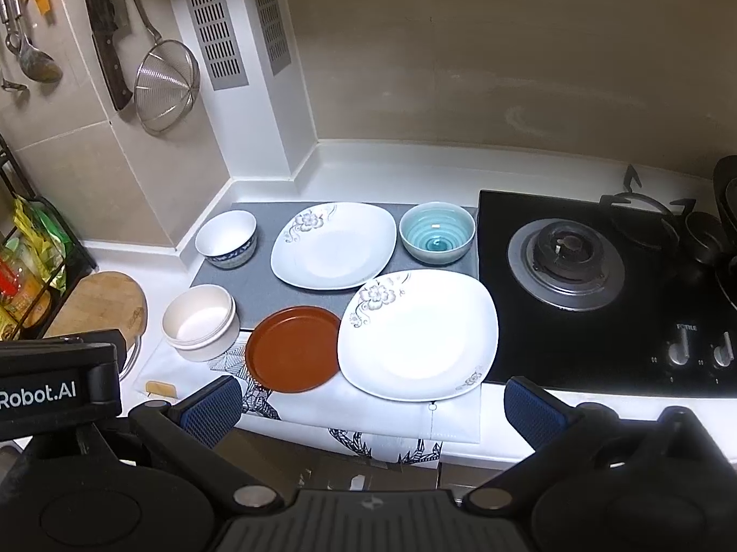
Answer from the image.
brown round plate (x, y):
x=293, y=349
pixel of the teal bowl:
x=437, y=232
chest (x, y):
Chest not visible.
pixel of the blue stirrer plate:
Not visible.
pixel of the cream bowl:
x=201, y=320
